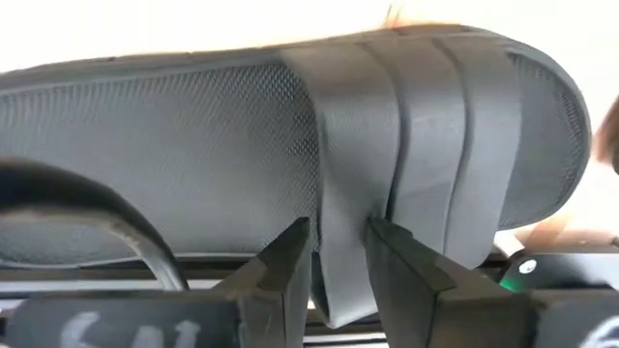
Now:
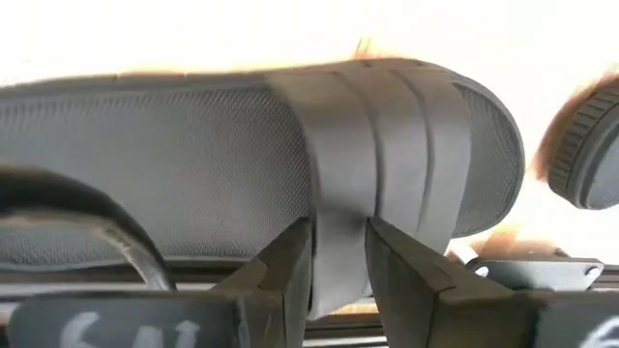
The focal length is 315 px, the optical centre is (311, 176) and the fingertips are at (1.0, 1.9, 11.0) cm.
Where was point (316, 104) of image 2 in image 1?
[335, 82]
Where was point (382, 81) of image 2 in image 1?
[417, 52]
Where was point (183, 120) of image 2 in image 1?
[189, 104]
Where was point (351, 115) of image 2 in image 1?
[376, 92]
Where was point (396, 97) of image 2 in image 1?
[431, 70]
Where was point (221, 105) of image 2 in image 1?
[230, 86]
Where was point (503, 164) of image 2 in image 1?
[563, 146]
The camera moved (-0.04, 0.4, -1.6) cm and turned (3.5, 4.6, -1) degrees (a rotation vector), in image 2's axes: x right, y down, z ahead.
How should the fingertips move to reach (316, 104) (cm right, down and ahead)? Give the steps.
Same point in image 1: (335, 82)
Lens distortion: small
Without the rotation = (335, 82) rotated by (-3.5, -4.6, 1) degrees = (311, 103)
Parallax in x = 311 - 316 = -5 px, too small to triangulate
Depth by eye ≈ 11.6 cm
Right of the camera = (x - centre x) * depth / focal length = (316 - 311) * 11.6 / 315 = 0.2 cm
Down from the camera = (y - centre y) * depth / focal length = (104 - 176) * 11.6 / 315 = -2.7 cm
From the fingertips = (right, down, depth) - fingertips = (0.2, -2.7, 11.6) - (1.0, 1.9, 11.0) = (-0.8, -4.6, 0.6) cm
Would closing now pinch that exact spot? no
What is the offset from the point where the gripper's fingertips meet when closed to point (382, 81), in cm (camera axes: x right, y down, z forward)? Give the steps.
Same point in image 1: (417, 52)
Lens distortion: small
Without the rotation = (417, 52) rotated by (-3.5, -4.6, 1) degrees = (389, 78)
Parallax in x = 389 - 382 = 7 px, too small to triangulate
Depth by eye ≈ 12.5 cm
Right of the camera = (x - centre x) * depth / focal length = (382 - 311) * 12.5 / 315 = 2.8 cm
Down from the camera = (y - centre y) * depth / focal length = (81 - 176) * 12.5 / 315 = -3.8 cm
From the fingertips = (right, down, depth) - fingertips = (2.8, -3.8, 12.5) - (1.0, 1.9, 11.0) = (1.8, -5.7, 1.5) cm
Would closing now pinch that exact spot? no
